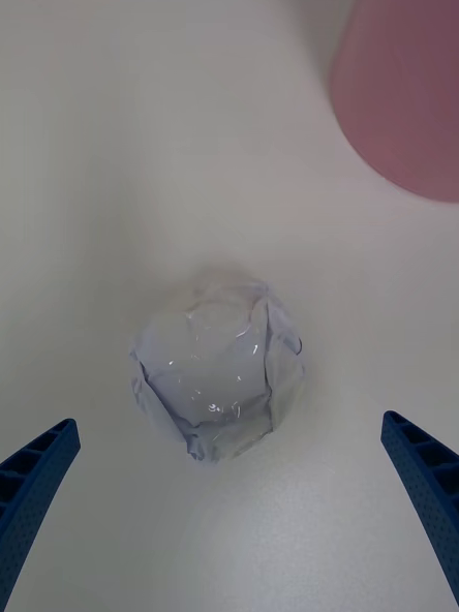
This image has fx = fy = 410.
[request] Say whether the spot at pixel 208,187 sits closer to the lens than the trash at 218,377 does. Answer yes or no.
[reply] no
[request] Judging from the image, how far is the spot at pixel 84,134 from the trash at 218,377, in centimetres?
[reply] approx. 17.9 centimetres
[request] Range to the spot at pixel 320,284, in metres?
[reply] approx. 0.227 metres
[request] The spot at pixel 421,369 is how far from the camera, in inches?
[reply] approx. 8.5 inches
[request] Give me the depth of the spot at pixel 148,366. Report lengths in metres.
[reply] approx. 0.155 metres
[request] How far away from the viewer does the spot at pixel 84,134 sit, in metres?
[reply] approx. 0.243 metres
